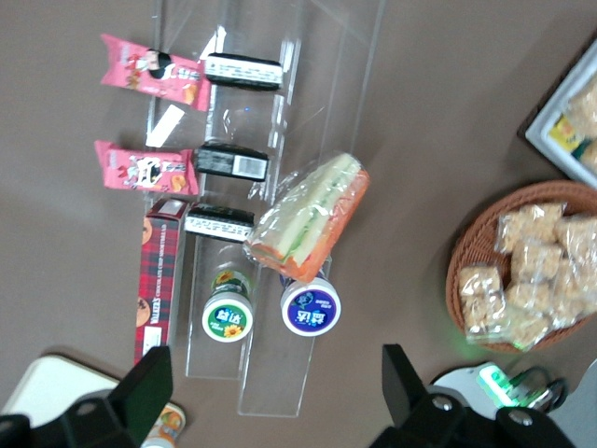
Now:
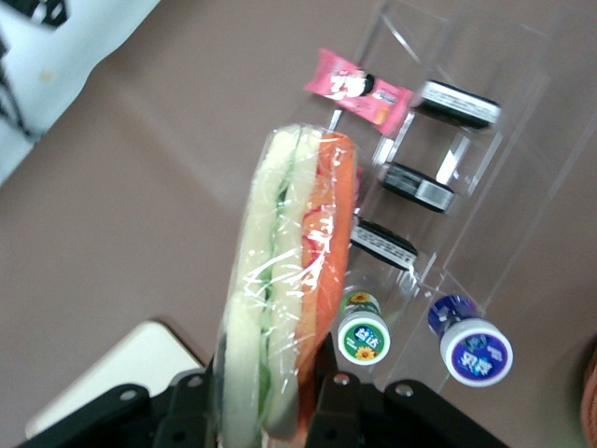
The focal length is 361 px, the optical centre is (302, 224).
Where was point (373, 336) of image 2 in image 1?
[234, 314]
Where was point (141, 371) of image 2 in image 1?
[53, 406]
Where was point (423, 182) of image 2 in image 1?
[236, 157]
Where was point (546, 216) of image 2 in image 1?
[382, 148]
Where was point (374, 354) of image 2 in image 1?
[240, 328]
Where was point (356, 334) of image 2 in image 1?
[218, 317]
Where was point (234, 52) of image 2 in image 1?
[14, 53]
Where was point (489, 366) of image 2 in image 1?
[322, 315]
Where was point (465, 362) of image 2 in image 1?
[301, 319]
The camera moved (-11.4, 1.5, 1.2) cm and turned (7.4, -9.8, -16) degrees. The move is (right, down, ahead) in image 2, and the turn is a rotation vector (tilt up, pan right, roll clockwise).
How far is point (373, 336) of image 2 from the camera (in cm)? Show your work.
In image 1: (234, 314)
Lens distortion: small
Corrected for the turn = (234, 314) rotated by (-7.4, 9.8, 16) degrees = (266, 348)
Shift in x = 266 - 373 = -107 px
Pixels from centre = 266 - 302 = -36 px
Depth = (focal length * move right - pixels from centre * move ahead) / shift = (361 * (-11.4) - (-36) * 1.2) / (-107) = (-4115.4 - (-43.2)) / (-107) = -4072.2 / (-107) = 38.1 cm
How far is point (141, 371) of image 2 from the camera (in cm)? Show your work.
In image 1: (53, 406)
Lens distortion: small
Corrected for the turn = (53, 406) rotated by (-7.4, 9.8, 16) degrees = (80, 378)
Shift in x = 80 - 141 = -61 px
Pixels from centre = 80 - 302 = -222 px
Depth = (focal length * move right - pixels from centre * move ahead) / shift = (361 * (-11.4) - (-222) * 1.2) / (-61) = (-4115.4 - (-266.4)) / (-61) = -3849 / (-61) = 63.1 cm
